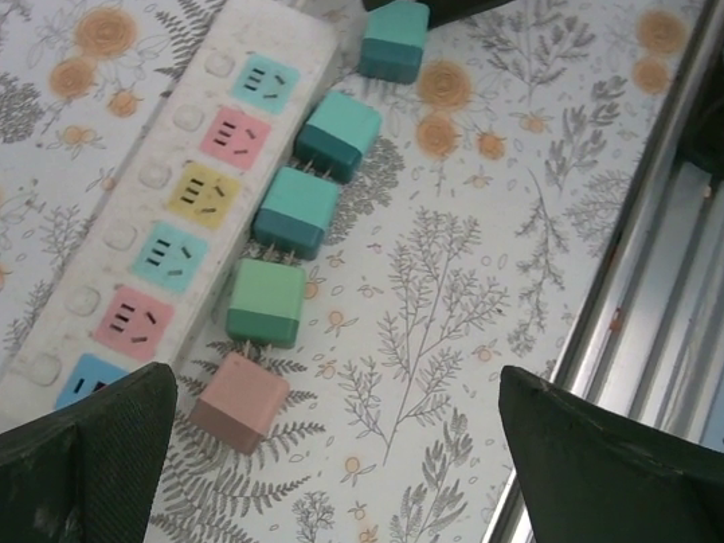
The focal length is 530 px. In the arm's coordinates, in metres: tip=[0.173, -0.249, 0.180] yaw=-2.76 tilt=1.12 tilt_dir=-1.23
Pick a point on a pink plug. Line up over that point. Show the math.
Pink plug: pixel (242, 402)
Going straight down, the gripper lands at: (317, 410)
Offset right in the picture ~ -0.041 m
Offset up in the picture ~ 0.002 m
Picture right, in the arm's axes = (cos(yaw), sin(yaw)) = (cos(-2.76), sin(-2.76)) = (-0.928, -0.372)
Picture up, in the arm's axes = (-sin(yaw), cos(yaw)) = (0.372, -0.928)
Move = offset right * picture right + offset up * picture up = -0.041 * (-0.928, -0.372) + 0.002 * (0.372, -0.928) = (0.039, 0.013) m
New position = tip + move = (0.173, -0.249) + (0.039, 0.013) = (0.212, -0.236) m
Distance to move = sqrt(0.039**2 + 0.013**2) = 0.041 m
Lined up before moving (within 0.02 m)? 0.041 >= 0.02, so no
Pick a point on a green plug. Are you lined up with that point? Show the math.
Green plug: pixel (266, 303)
Going straight down, the gripper lands at: (317, 410)
Offset right in the picture ~ -0.030 m
Offset up in the picture ~ 0.059 m
Picture right, in the arm's axes = (cos(yaw), sin(yaw)) = (cos(-2.76), sin(-2.76)) = (-0.928, -0.372)
Picture up, in the arm's axes = (-sin(yaw), cos(yaw)) = (0.372, -0.928)
Move = offset right * picture right + offset up * picture up = -0.030 * (-0.928, -0.372) + 0.059 * (0.372, -0.928) = (0.050, -0.044) m
New position = tip + move = (0.173, -0.249) + (0.050, -0.044) = (0.223, -0.293) m
Distance to move = sqrt(0.050**2 + (-0.044)**2) = 0.067 m
Lined up (within 0.02 m)? 0.067 >= 0.02, so no
